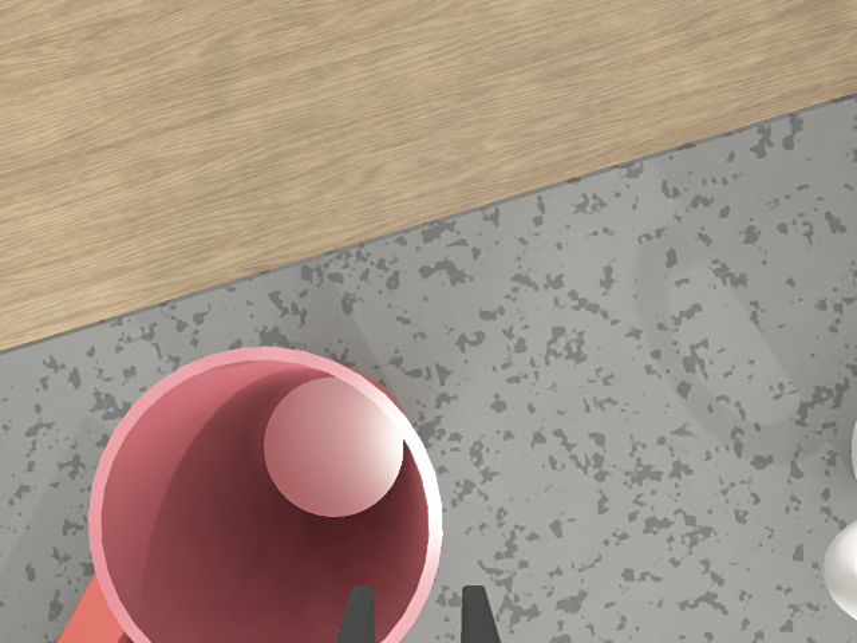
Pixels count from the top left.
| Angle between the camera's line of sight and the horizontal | 88° |
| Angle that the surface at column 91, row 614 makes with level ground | 0° |
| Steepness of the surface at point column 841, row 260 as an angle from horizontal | 0° |
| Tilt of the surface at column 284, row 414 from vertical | 90° |
